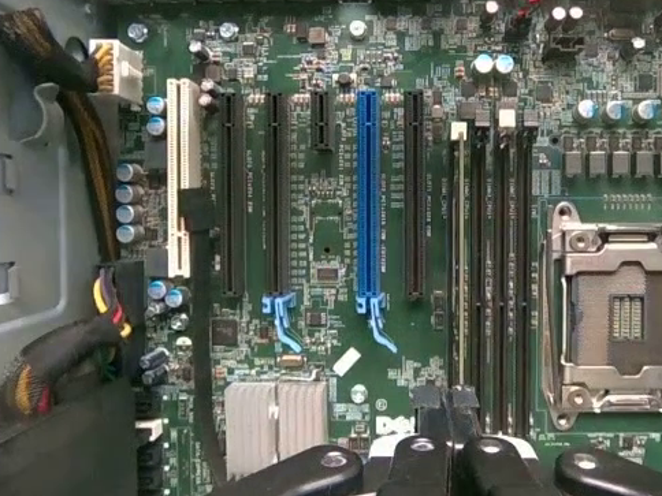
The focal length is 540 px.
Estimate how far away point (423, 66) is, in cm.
24.3
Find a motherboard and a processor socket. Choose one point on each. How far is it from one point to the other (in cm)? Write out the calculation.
Motherboard: pixel (565, 163), depth ~ 23.7 cm
Processor socket: pixel (625, 305), depth ~ 24.1 cm
Gap in the image plane ~ 6.9 cm
Depth gap = 24.1 - 23.7 = 0.4 cm
Total distance = sqrt(gap in the image plane**2 + depth gap**2) = sqrt(6.9**2 + 0.4**2) = 6.9 cm
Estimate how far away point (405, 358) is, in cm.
24.5
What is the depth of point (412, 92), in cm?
23.3
